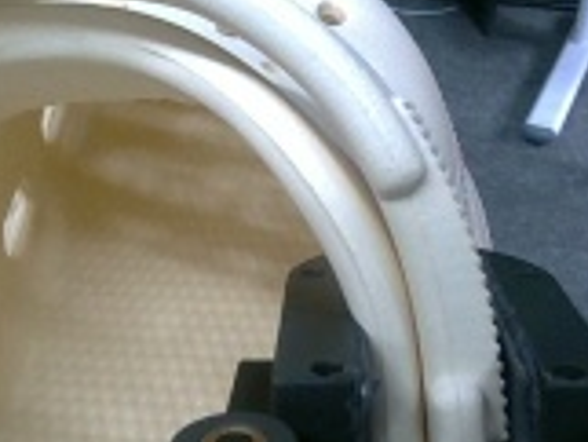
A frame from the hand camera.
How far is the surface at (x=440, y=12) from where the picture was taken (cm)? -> 191.6 cm.
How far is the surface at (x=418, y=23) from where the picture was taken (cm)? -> 188.6 cm.
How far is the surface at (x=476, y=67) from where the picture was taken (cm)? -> 173.9 cm.
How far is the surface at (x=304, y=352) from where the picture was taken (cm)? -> 8.2 cm.
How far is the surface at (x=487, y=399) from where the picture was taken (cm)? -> 8.2 cm.
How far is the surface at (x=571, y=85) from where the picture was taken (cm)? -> 161.8 cm.
